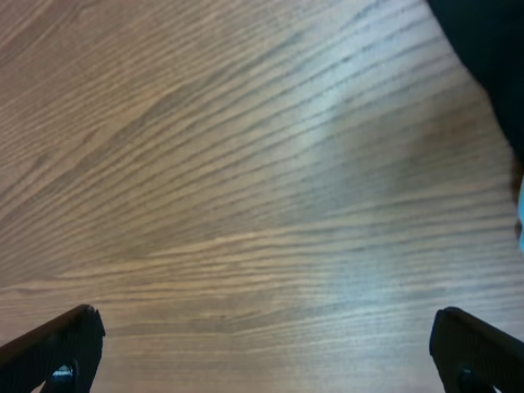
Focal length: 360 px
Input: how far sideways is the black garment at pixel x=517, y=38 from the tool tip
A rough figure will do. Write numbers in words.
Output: Right twelve centimetres
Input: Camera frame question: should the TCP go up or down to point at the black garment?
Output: Up
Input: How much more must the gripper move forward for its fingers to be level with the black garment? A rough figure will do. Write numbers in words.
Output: Eleven centimetres
